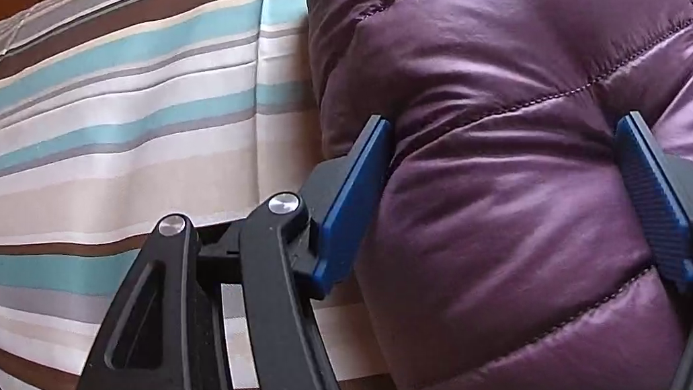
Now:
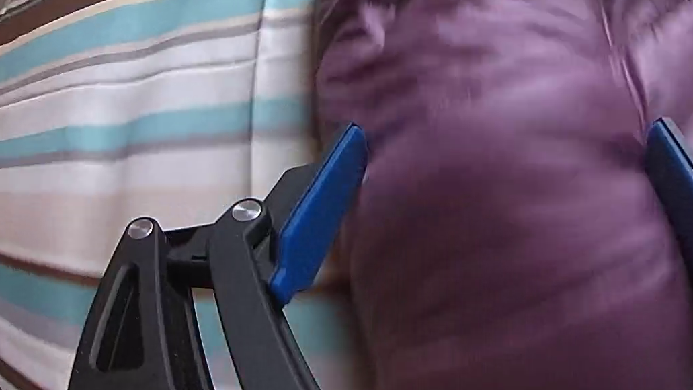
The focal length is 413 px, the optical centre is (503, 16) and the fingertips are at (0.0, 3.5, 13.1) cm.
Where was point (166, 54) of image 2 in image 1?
[177, 64]
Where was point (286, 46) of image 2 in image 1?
[282, 50]
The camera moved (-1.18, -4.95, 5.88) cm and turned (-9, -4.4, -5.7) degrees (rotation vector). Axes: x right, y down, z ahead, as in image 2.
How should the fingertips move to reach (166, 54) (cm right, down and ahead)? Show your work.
Match in image 1: (177, 64)
Lens distortion: too large to triangulate
Depth by eye ≈ 19.1 cm
Right of the camera ≈ -21.0 cm
Down from the camera ≈ 2.3 cm
From the fingertips = (right, down, depth) − fingertips = (-21.0, 2.3, 19.1) − (0.0, 3.5, 13.1) = (-21.0, -1.2, 6.0) cm
Between the fingers? no
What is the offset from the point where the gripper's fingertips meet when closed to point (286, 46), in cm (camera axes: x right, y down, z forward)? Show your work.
Match in image 1: (282, 50)
Lens distortion: significant, but it mostly cancels in the depth
With the camera's turn undone = (282, 50) rotated by (9, 4.4, 5.7) degrees = (322, -35)
Disparity in y = -35 − 46 = -81 px
Pixels from centre = -35 − 16 = -51 px
Depth = (focal length × move down − pixels from centre × move ahead) / disparity = (413 × (-4.95) − (-51) × 5.88) / (-81) = (-2044.35 − (-299.88)) / (-81) = -1744.47 / (-81) = 21.5 cm
Right of the camera ≈ -12.6 cm
Down from the camera ≈ 1.8 cm
From the fingertips = (right, down, depth) − fingertips = (-12.6, 1.8, 21.5) − (0.0, 3.5, 13.1) = (-12.6, -1.7, 8.4) cm
Between the fingers? no
